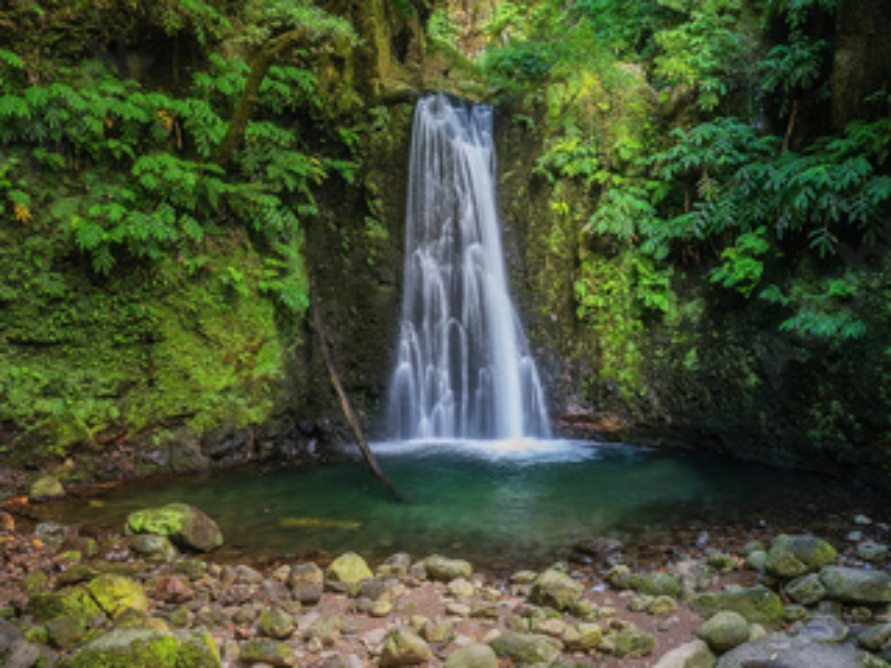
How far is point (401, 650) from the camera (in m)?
3.398
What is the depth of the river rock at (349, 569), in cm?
454.9
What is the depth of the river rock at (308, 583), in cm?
437.9
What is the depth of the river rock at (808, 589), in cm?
409.4
